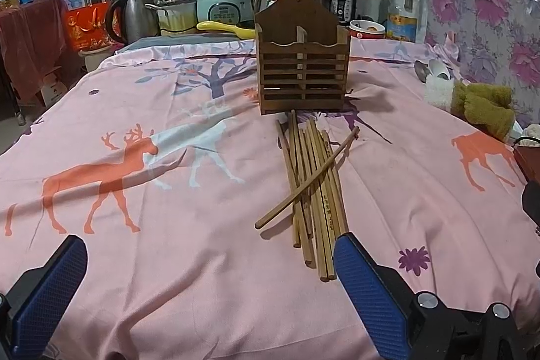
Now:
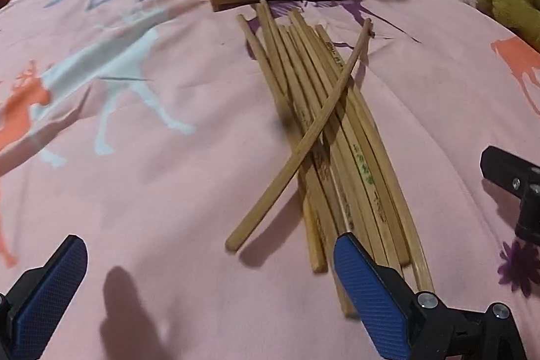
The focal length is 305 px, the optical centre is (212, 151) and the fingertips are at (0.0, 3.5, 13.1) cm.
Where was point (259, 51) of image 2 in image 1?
[284, 144]
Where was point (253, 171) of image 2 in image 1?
[271, 202]
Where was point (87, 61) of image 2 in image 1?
[181, 134]
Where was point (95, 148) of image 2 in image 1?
[189, 183]
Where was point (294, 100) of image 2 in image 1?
[298, 172]
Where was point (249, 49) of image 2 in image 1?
[279, 142]
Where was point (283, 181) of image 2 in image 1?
[284, 205]
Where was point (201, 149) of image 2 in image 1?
[246, 191]
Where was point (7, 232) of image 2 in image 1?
[133, 217]
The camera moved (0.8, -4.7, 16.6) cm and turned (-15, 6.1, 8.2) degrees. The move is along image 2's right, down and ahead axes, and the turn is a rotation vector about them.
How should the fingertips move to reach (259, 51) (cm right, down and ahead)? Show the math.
In image 1: (284, 144)
Lens distortion: small
Corrected for the turn = (284, 144) rotated by (15, -6.1, -8.2) degrees = (245, 55)
Parallax in x = 245 - 259 = -14 px
Pixels from centre = 245 - 212 = 33 px
Depth = (focal length · move right - pixels from centre · move ahead) / parallax = (305 · 0.8 - 33 · 16.6) / (-14) = (244 - 547.8) / (-14) = -303.8 / (-14) = 21.7 cm
Right of the camera ≈ 3.6 cm
Down from the camera ≈ -7.5 cm
From the fingertips = (right, down, depth) - fingertips = (3.6, -7.5, 21.7) - (0.0, 3.5, 13.1) = (3.6, -11.0, 8.6) cm
Between the fingers? no
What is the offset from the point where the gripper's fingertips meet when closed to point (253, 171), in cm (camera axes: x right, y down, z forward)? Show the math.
In image 1: (271, 202)
Lens distortion: small
Corrected for the turn = (271, 202) rotated by (15, -6.1, -8.2) degrees = (238, 115)
Parallax in y = 115 - 171 = -56 px
Pixels from centre = 115 - 151 = -36 px
Depth = (focal length · move down - pixels from centre · move ahead) / parallax = (305 · (-4.7) - (-36) · 16.6) / (-56) = (-1433.5 - (-597.6)) / (-56) = -835.9 / (-56) = 14.9 cm
Right of the camera = (x - centre x) · depth / focal length = (253 - 212) · 14.9 / 305 = 2.0 cm
Down from the camera = (y - centre y) · depth / focal length = (171 - 151) · 14.9 / 305 = 1.0 cm
From the fingertips = (right, down, depth) - fingertips = (2.0, 1.0, 14.9) - (0.0, 3.5, 13.1) = (2.0, -2.5, 1.8) cm
Between the fingers? no
